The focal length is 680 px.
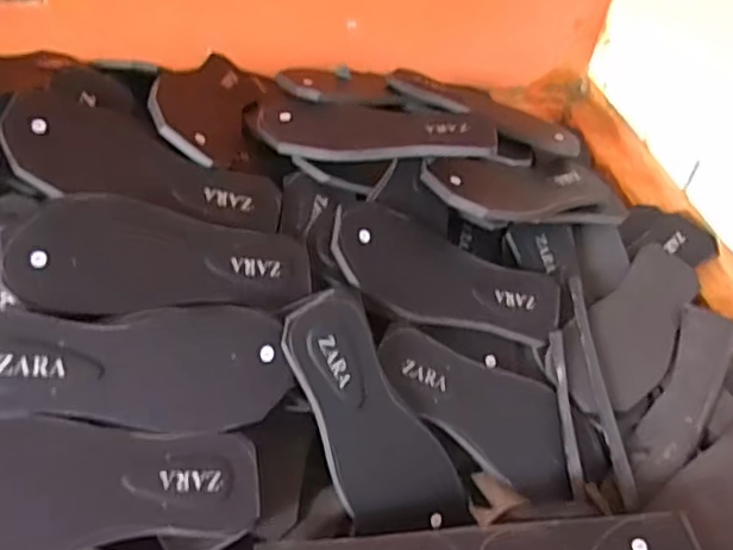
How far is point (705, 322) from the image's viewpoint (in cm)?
71.8

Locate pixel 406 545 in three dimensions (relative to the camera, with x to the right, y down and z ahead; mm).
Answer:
(31, 211, 528)

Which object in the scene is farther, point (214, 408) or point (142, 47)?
point (142, 47)

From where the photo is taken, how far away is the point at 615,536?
0.533m

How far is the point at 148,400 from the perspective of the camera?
0.517m

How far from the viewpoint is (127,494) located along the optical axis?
49.4 centimetres

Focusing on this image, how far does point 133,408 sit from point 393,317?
9.72 inches

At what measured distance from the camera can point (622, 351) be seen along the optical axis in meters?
0.710

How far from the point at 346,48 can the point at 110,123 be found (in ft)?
1.401

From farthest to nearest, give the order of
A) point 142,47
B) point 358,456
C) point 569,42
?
point 569,42 → point 142,47 → point 358,456

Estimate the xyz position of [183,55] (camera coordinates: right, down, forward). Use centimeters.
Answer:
(-25.0, -30.0, 92.4)

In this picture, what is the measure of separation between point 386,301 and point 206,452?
0.712 feet

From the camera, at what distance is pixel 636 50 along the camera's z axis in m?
0.961

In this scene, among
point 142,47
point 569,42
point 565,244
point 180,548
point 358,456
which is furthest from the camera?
point 569,42

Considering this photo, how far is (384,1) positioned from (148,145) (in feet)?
1.492

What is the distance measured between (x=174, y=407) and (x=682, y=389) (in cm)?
49.1

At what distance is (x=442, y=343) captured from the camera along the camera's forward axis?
656 mm

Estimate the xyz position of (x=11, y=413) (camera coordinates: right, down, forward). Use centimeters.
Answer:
(-25.1, 9.8, 47.8)

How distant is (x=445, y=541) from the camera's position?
53.0cm

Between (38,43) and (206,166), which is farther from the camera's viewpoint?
(38,43)

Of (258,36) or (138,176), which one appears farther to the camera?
(258,36)

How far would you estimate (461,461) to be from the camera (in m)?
0.641

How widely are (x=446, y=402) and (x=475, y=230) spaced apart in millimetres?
219
